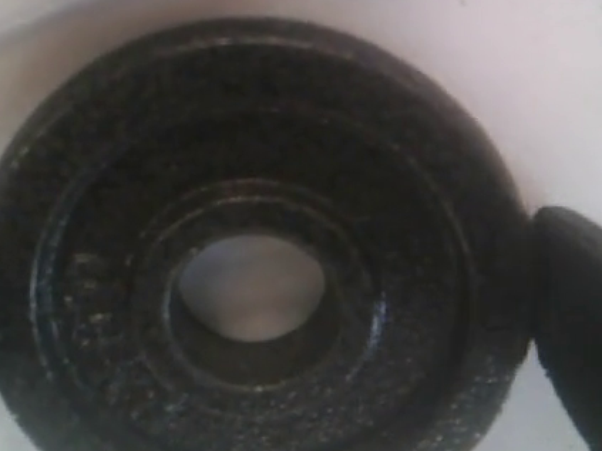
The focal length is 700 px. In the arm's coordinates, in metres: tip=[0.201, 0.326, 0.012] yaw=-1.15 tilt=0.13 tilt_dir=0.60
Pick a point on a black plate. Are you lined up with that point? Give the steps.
Black plate: pixel (251, 275)
Spot straight below the gripper: (235, 317)
Offset right in the image ≈ 0.003 m
Offset up in the image ≈ 0.006 m
Image right, in the arm's axes = (cos(yaw), sin(yaw)) = (cos(-1.15), sin(-1.15)) = (0.408, -0.913)
Image up, in the arm's axes = (-sin(yaw), cos(yaw)) = (0.913, 0.408)
Move = offset right · image right + offset up · image up = 0.003 · (0.408, -0.913) + 0.006 · (0.913, 0.408) = (0.007, 0.000) m
New position = tip + move = (0.201, 0.326) + (0.007, 0.000) = (0.208, 0.326) m
Distance to move = √(0.007² + 0.000²) = 0.007 m
Lined up (within 0.02 m)? 0.007 < 0.02, so yes
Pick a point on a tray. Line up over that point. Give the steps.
Tray: pixel (584, 6)
Spot straight below the gripper: (235, 317)
Offset right in the image ≈ 0.057 m
Offset up in the image ≈ 0.053 m
Image right, in the arm's axes = (cos(yaw), sin(yaw)) = (cos(-1.15), sin(-1.15)) = (0.408, -0.913)
Image up, in the arm's axes = (-sin(yaw), cos(yaw)) = (0.913, 0.408)
Move = offset right · image right + offset up · image up = 0.057 · (0.408, -0.913) + 0.053 · (0.913, 0.408) = (0.072, -0.030) m
New position = tip + move = (0.201, 0.326) + (0.072, -0.030) = (0.273, 0.296) m
Distance to move = √(0.072² + (-0.030)²) = 0.078 m
Lined up before moving (within 0.02 m)? 0.078 ≥ 0.02, so no
